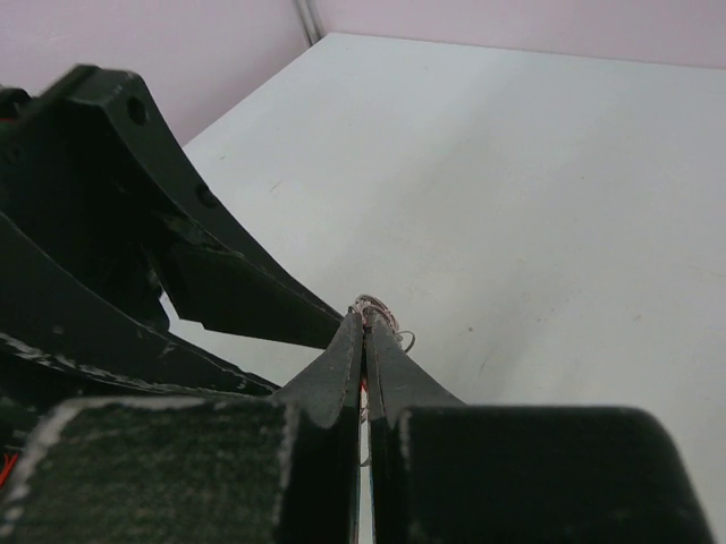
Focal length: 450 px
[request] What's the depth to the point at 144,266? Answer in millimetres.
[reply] Maybe 164 millimetres.
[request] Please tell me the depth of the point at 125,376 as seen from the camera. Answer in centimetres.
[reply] The depth is 11.0 centimetres.
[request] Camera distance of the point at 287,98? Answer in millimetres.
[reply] The depth is 736 millimetres.
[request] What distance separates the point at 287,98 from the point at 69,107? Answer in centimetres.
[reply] Best guess: 66.6 centimetres.
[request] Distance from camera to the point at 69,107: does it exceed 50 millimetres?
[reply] Yes
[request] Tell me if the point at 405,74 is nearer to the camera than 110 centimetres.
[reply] Yes
